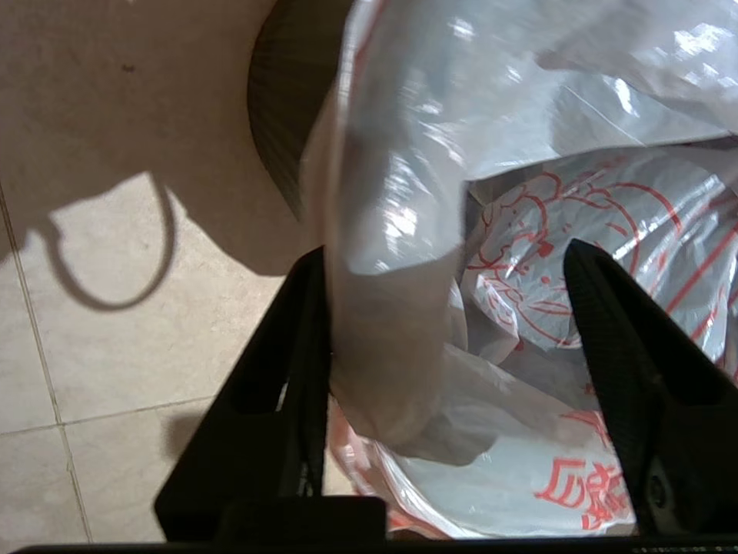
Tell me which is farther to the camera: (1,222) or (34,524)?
(34,524)

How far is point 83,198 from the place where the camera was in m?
0.332

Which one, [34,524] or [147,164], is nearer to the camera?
[147,164]

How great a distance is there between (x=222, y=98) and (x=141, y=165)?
6.8 cm

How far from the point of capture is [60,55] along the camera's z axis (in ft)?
0.973

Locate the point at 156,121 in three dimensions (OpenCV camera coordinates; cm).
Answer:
(-13.4, -9.8, 32.8)

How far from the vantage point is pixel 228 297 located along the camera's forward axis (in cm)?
39.5

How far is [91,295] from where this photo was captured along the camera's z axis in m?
0.358

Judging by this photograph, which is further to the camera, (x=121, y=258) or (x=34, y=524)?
(x=34, y=524)

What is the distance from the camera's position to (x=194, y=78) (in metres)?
0.325

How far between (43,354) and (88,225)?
10.1 cm

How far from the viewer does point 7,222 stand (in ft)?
1.059

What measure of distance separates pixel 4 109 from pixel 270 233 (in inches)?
6.68

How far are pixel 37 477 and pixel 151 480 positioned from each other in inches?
3.20

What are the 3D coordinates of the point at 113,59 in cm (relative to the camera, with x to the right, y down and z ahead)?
(-14.9, -12.8, 30.6)

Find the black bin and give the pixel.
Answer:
(284, 116)

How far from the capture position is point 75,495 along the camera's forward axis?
41.8cm

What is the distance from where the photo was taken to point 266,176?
1.204ft
